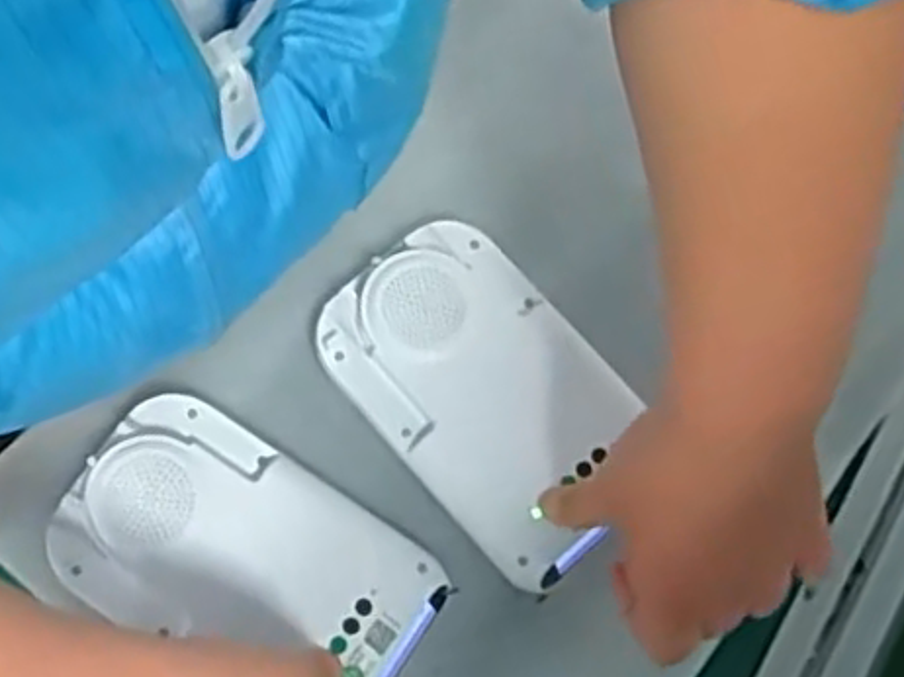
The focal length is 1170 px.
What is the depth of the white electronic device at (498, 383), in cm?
49.9
